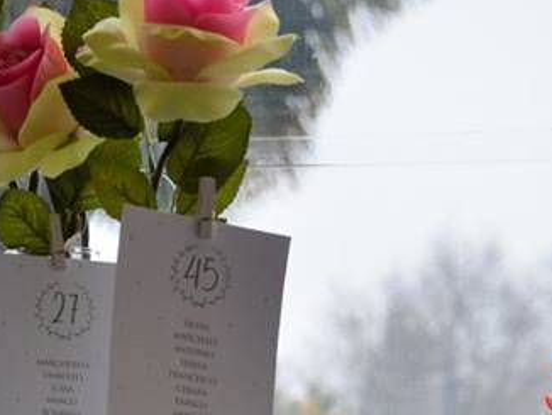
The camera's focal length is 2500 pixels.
**distance the green leaf at (x=209, y=149) and the flower arrangement at (x=43, y=65)
Answer in feet. Use a full sentence.**
The real-world distance between the green leaf at (x=209, y=149) and the flower arrangement at (x=43, y=65) is approximately 0.3ft.

**Jaw opening for the green leaf at (x=209, y=149)? Answer in feet. Use a full sentence.**
The width of the green leaf at (x=209, y=149) is 0.1ft.

**Checking: how far is the yellow rose petal at (x=185, y=100) from my camera right now? Answer in feet. Use a full sentence.**
In this image, the depth of the yellow rose petal at (x=185, y=100) is roughly 3.9ft.

